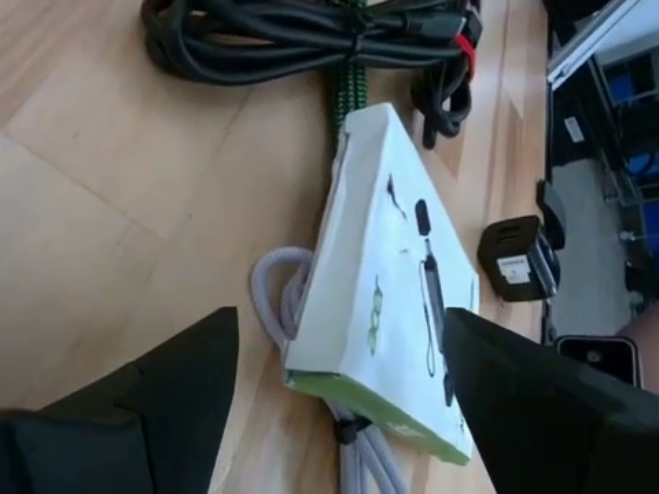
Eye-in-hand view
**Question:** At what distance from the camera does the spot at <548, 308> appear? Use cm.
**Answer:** 34.7 centimeters.

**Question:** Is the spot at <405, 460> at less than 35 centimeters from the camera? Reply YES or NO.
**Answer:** YES.

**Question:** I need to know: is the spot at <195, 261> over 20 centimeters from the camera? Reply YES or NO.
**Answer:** NO.

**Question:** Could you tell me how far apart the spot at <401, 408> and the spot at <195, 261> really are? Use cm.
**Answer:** 6.7 centimeters.

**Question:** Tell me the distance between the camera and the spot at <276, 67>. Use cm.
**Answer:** 12.9 centimeters.

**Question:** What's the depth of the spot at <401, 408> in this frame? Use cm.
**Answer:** 11.9 centimeters.

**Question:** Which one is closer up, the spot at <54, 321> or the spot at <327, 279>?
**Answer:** The spot at <54, 321>.

